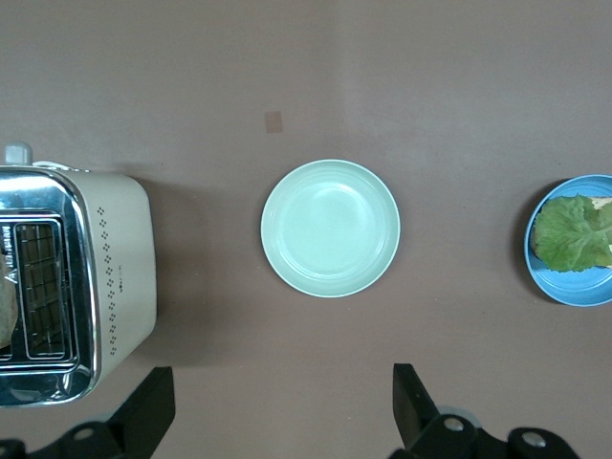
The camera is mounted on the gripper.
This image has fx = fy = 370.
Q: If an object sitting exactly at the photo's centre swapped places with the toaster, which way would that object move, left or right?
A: Left.
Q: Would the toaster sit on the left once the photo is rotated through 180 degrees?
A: No.
